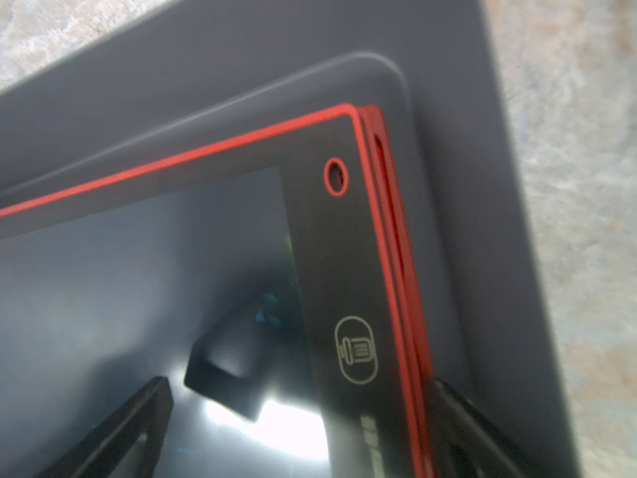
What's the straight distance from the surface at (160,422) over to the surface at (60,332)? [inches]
About 2.8 in
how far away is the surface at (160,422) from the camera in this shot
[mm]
About 83 mm
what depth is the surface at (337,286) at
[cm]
About 8.8 cm
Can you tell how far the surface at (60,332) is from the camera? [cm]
About 11.1 cm
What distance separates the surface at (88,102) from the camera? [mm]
About 103 mm
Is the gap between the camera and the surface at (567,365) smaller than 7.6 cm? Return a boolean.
False
